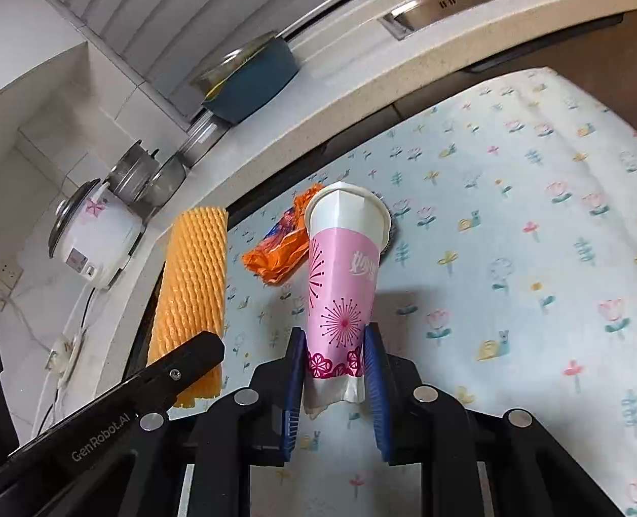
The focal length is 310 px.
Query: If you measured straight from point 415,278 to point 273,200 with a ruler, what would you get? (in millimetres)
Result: about 307mm
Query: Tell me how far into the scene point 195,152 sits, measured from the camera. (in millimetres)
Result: about 791mm
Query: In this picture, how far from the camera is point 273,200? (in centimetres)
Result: about 47cm
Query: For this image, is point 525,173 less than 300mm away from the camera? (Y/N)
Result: Y
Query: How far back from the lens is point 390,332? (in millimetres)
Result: about 203mm
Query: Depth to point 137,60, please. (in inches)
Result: about 32in
